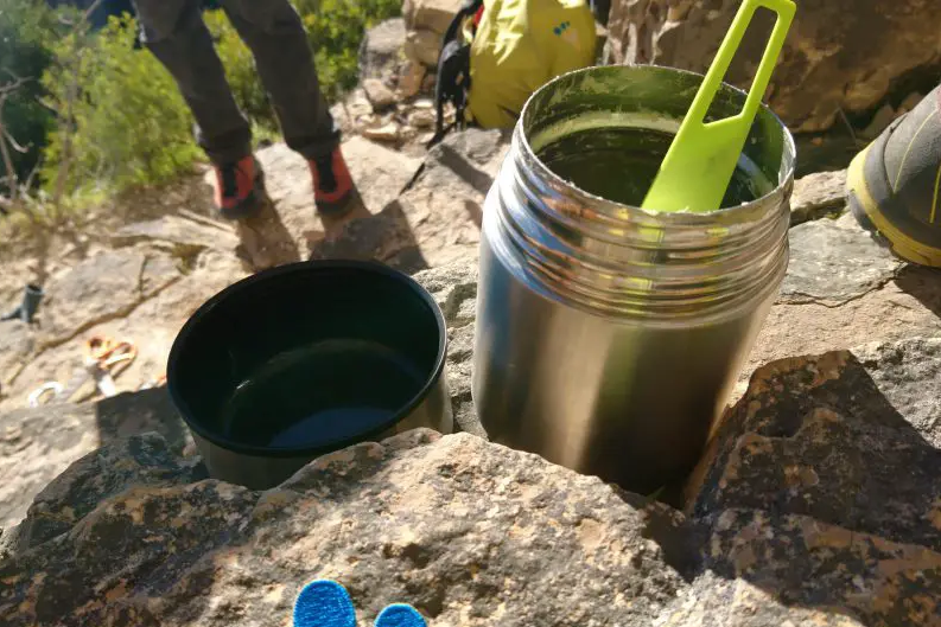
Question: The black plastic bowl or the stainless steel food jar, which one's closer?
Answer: stainless steel food jar

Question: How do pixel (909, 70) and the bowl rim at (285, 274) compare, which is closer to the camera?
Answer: bowl rim at (285, 274)

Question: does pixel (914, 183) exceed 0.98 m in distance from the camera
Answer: No.

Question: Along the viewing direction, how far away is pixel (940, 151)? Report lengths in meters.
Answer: 0.388

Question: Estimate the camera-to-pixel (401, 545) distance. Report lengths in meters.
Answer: 0.259

